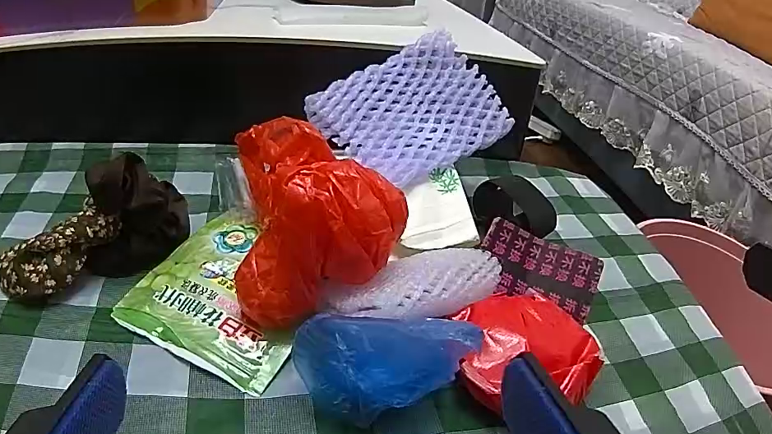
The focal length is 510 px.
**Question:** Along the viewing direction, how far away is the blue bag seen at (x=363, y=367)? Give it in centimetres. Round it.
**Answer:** 18 cm from the camera.

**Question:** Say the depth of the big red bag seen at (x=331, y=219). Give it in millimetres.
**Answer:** Approximately 217 mm.

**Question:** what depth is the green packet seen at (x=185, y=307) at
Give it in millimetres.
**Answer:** It's about 257 mm away.

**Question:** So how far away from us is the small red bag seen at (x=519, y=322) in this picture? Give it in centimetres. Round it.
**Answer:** It's roughly 23 cm from the lens.

